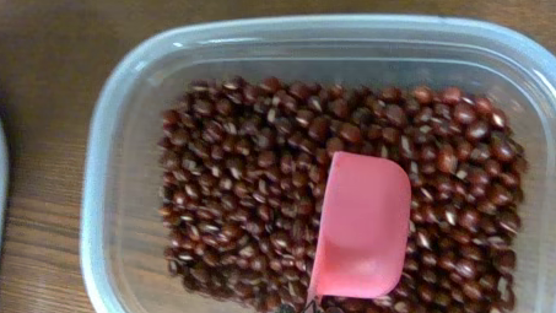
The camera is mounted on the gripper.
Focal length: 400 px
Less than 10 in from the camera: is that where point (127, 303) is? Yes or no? yes
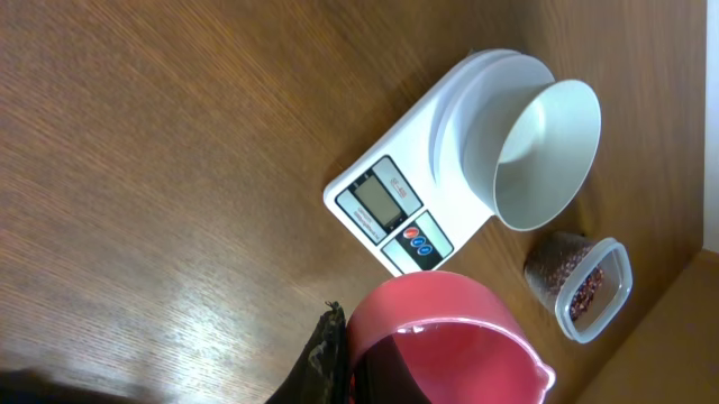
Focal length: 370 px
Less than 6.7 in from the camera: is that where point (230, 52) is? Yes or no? no
